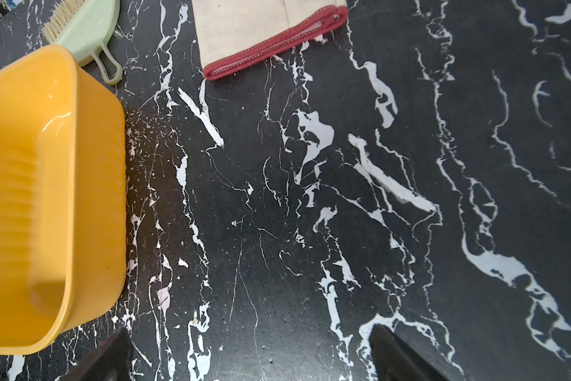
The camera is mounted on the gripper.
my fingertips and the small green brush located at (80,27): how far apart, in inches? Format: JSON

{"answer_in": 16}

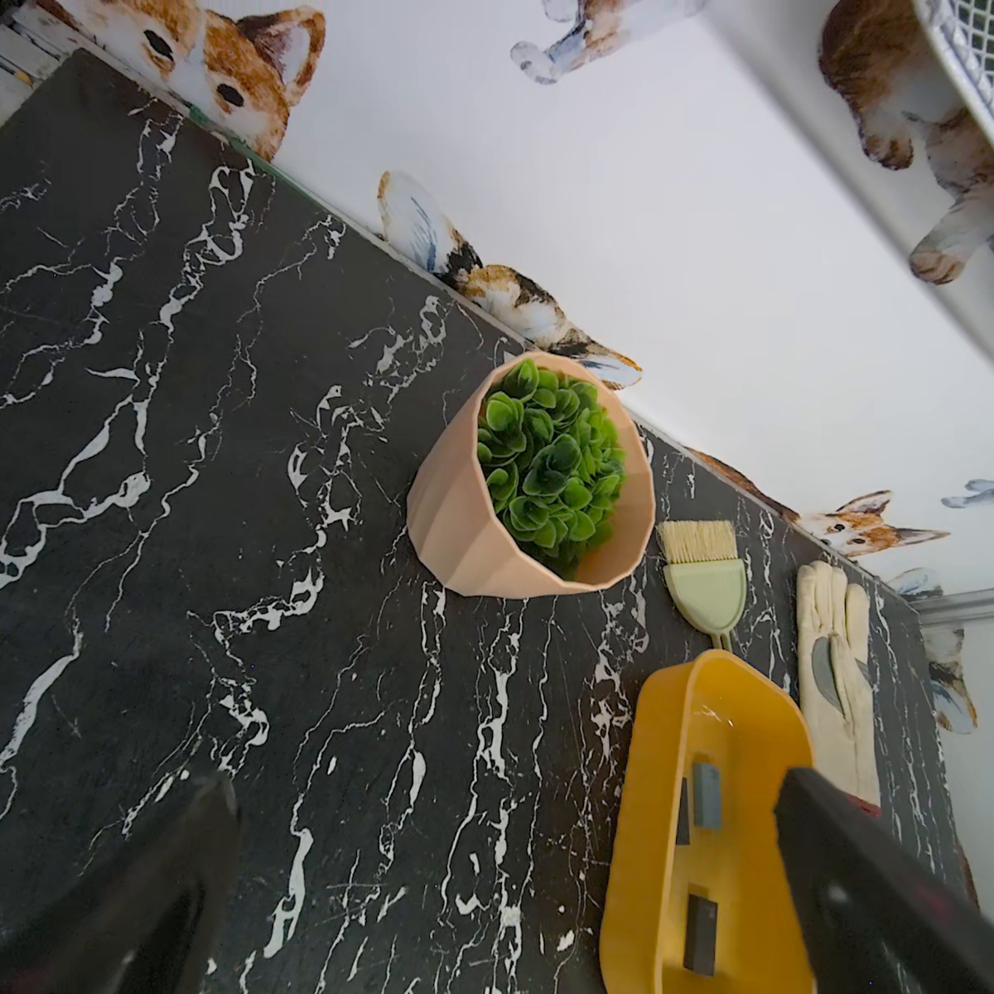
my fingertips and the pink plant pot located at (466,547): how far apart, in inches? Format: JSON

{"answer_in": 9}

